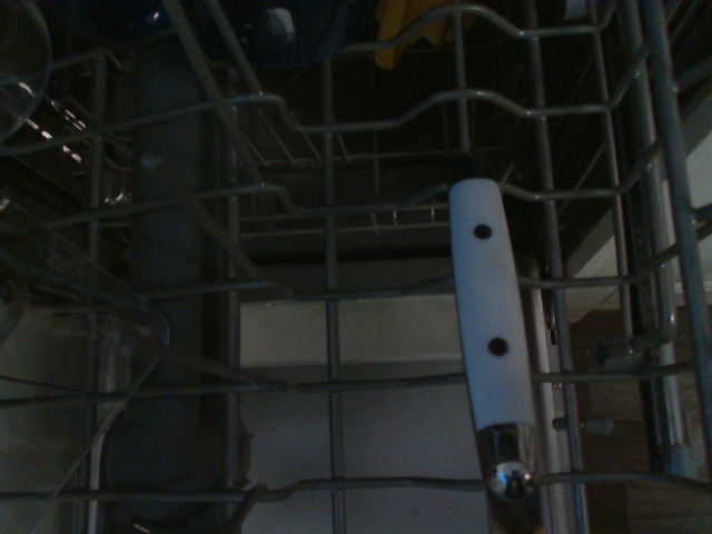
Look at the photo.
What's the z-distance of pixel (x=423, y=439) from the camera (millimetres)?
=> 501 mm
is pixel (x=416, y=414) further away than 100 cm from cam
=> no
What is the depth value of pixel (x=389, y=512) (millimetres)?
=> 474 mm
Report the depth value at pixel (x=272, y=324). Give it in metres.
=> 0.544 m
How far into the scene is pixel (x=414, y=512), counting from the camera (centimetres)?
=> 47.2 cm
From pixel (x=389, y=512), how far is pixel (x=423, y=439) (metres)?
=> 0.057 m
